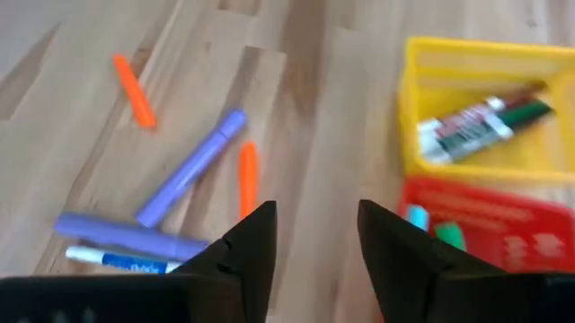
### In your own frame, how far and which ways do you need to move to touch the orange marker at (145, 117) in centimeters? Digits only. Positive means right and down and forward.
(-14.2, -0.2, 15.6)

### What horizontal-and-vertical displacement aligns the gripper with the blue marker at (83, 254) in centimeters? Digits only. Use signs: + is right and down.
(-16.7, 8.5)

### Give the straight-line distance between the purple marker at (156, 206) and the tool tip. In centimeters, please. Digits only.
16.1

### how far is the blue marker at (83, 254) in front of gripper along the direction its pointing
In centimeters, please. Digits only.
7.9

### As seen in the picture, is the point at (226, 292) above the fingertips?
no

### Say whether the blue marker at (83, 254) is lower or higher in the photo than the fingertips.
lower

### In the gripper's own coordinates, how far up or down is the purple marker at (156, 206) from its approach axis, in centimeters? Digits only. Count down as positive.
5.5

